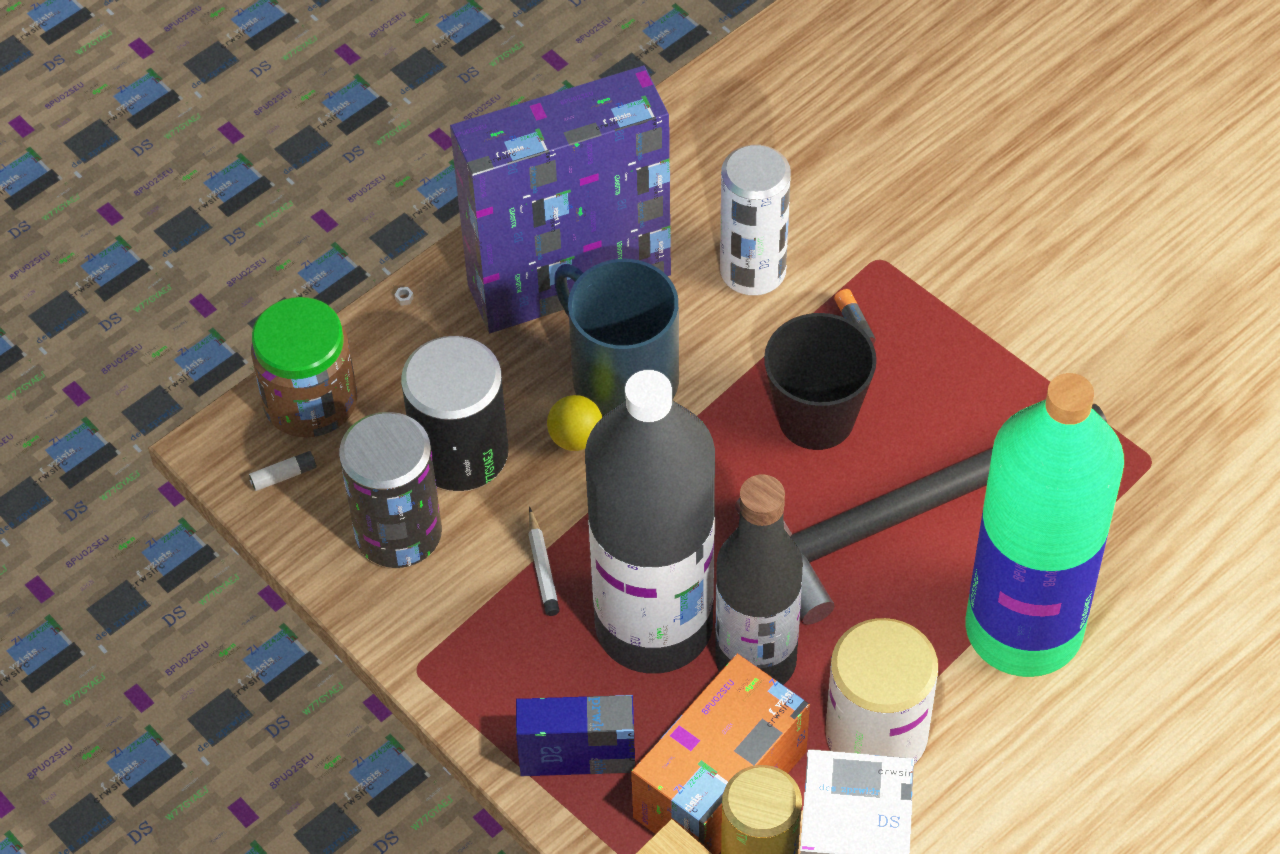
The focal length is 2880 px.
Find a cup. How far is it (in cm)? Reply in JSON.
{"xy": [819, 377], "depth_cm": 224.0}
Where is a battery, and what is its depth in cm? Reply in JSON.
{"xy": [282, 470], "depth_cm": 220.3}
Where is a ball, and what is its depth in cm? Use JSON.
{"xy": [572, 421], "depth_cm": 219.1}
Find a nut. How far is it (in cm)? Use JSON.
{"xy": [402, 292], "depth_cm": 230.4}
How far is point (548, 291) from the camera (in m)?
2.267
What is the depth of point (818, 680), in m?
2.112
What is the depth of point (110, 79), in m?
3.472
